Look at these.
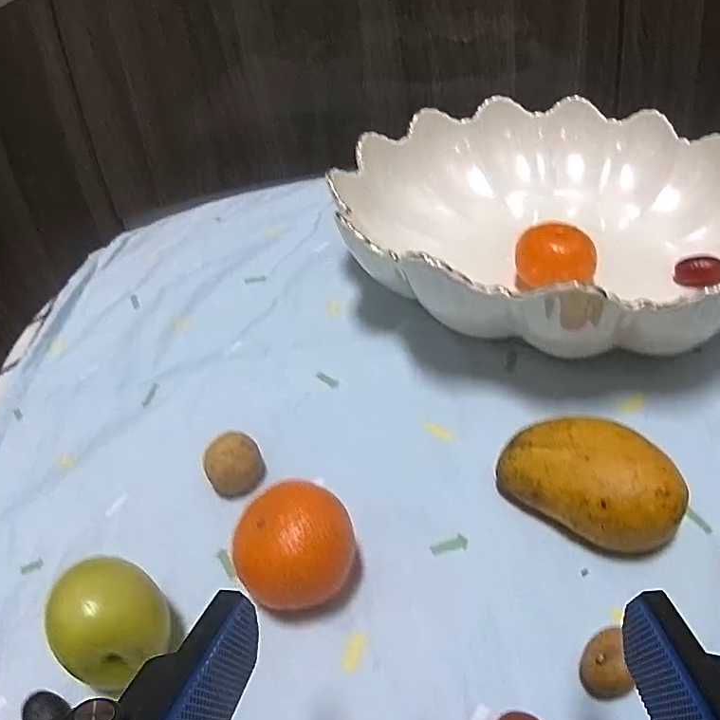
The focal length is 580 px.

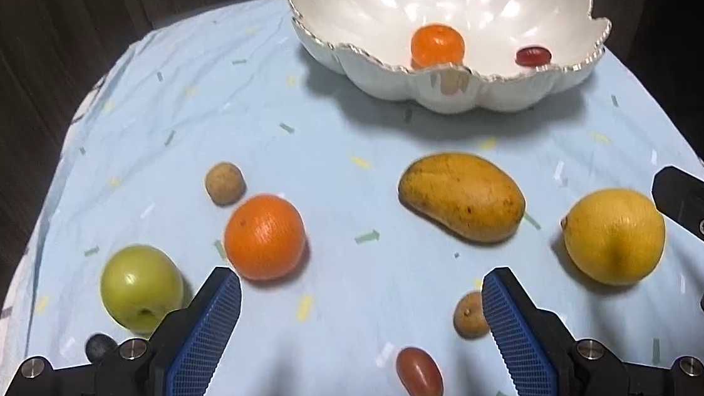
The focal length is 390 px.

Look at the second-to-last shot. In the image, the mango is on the right.
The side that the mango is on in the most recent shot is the right.
